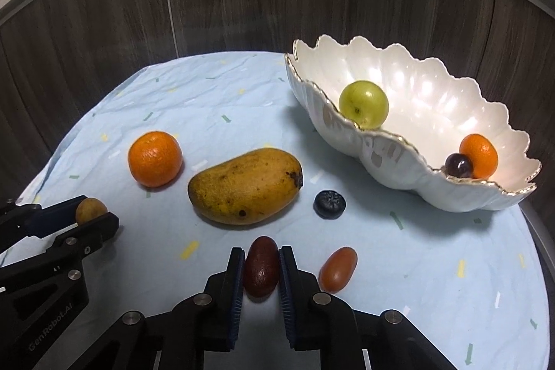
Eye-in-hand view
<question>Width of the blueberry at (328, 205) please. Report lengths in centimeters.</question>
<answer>2.2</answer>
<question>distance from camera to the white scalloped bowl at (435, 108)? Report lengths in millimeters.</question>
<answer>239</answer>
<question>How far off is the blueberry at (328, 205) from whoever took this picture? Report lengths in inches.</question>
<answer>6.0</answer>
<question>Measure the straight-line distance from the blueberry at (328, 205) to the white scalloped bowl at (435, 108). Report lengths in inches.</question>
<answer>9.4</answer>
